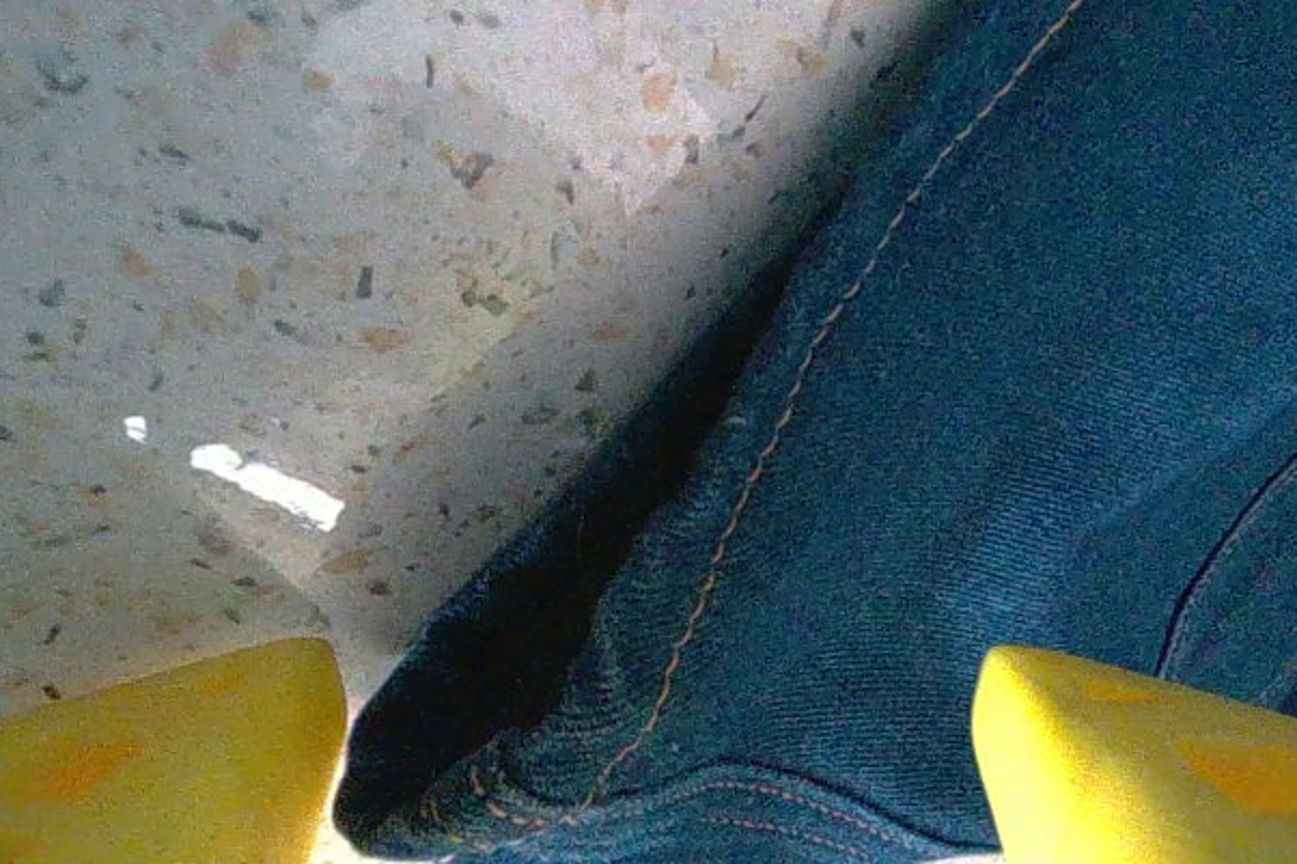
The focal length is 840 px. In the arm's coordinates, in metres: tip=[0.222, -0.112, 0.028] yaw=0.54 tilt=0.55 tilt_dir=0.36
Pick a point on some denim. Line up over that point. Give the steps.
Denim: pixel (1028, 412)
Going straight down, the gripper lands at: (649, 680)
Gap right in the picture ≈ 0.074 m
Gap up in the picture ≈ 0.003 m
Picture right, in the arm's axes = (cos(yaw), sin(yaw)) = (cos(0.54), sin(0.54)) = (0.858, 0.514)
Picture up, in the arm's axes = (-sin(yaw), cos(yaw)) = (-0.514, 0.858)
Move = gap right · picture right + gap up · picture up = 0.074 · (0.858, 0.514) + 0.003 · (-0.514, 0.858) = (0.062, 0.041) m
New position = tip + move = (0.222, -0.112) + (0.062, 0.041) = (0.284, -0.071) m
Length of the move = √(0.062² + 0.041²) = 0.074 m
Lined up before the move (within 0.02 m)? 0.074 ≥ 0.02, so no
